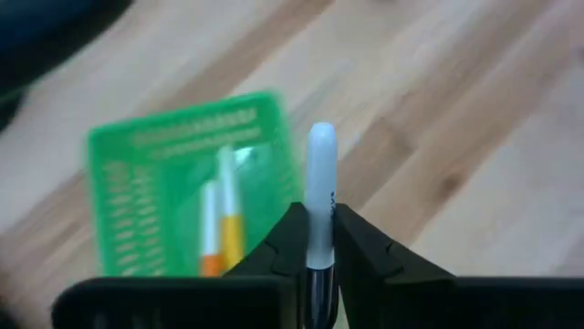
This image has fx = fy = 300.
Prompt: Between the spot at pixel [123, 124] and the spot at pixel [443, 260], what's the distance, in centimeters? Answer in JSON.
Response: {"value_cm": 26.3}

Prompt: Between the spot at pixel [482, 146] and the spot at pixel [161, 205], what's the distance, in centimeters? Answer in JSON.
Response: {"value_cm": 25.2}

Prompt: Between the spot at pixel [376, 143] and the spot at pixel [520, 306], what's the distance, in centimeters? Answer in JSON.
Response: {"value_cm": 20.1}

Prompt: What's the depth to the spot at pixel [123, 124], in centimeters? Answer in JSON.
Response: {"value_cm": 22.4}

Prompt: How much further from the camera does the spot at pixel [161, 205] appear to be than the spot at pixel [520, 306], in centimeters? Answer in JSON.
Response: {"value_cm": 18.2}

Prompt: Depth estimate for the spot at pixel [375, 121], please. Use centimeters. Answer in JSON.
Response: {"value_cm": 23.3}

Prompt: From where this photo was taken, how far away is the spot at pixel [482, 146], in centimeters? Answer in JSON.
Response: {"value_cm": 23.3}

